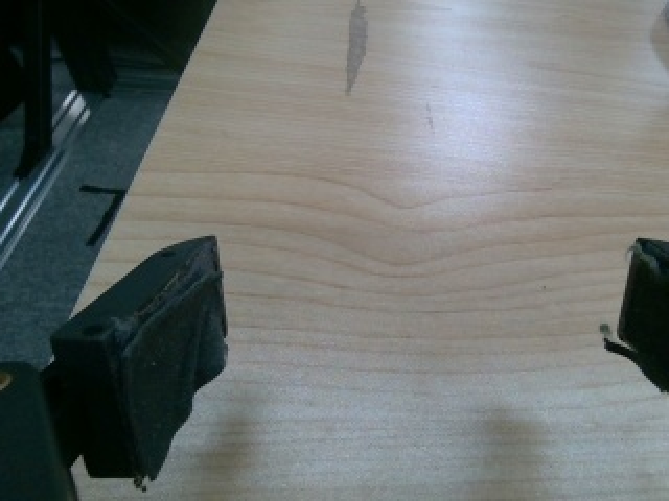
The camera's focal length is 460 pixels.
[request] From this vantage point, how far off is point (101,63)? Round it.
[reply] approx. 44 inches
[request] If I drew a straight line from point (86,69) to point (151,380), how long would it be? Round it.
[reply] approx. 49 inches
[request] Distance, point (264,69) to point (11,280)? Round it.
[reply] approx. 33 inches
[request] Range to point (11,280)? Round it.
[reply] approx. 33 inches
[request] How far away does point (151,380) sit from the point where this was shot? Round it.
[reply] approx. 3 inches
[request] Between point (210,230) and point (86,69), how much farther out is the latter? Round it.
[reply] approx. 38 inches
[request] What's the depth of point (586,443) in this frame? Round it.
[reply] approx. 4 inches
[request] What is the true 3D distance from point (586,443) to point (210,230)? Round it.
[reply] approx. 5 inches
